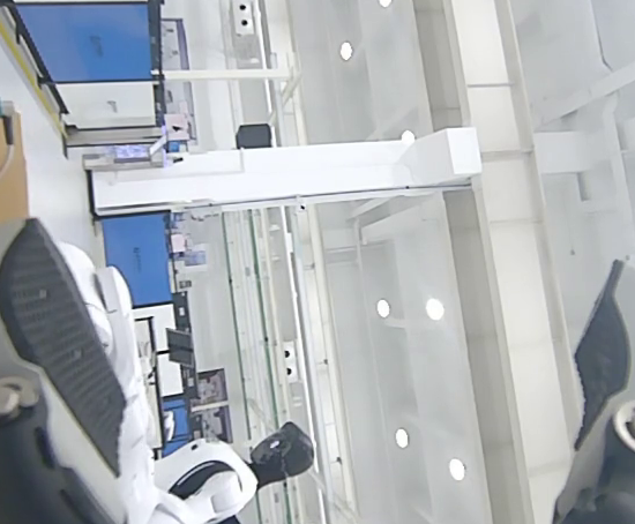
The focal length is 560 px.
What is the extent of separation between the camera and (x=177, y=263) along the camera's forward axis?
727.7 cm

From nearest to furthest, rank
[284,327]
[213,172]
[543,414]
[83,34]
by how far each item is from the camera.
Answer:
[83,34]
[543,414]
[213,172]
[284,327]

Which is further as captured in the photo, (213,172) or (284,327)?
(284,327)

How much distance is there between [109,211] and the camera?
20.896 ft

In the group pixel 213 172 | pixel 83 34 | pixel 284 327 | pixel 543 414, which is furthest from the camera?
pixel 284 327

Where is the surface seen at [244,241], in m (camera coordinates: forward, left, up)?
(7.499, 0.976, 0.276)

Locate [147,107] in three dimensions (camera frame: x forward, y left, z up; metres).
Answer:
(5.408, 1.680, 1.526)

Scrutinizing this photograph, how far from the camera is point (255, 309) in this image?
746.3cm

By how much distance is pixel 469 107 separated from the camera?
5326mm

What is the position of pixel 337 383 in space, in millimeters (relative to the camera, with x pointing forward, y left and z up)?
(7351, -278, -1602)

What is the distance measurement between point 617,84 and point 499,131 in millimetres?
1155

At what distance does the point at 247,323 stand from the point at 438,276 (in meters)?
2.673

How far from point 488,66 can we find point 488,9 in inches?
23.10

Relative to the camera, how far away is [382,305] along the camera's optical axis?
714.4cm

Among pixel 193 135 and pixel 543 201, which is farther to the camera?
pixel 193 135

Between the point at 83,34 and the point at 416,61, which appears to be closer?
the point at 83,34

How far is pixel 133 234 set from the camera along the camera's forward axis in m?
6.830

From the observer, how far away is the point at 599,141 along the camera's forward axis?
480.2cm

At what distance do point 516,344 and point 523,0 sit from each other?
338.0 cm

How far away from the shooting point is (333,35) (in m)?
7.392

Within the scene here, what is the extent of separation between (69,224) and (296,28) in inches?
159.08

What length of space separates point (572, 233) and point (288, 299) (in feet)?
12.225

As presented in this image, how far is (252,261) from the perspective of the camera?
7495mm
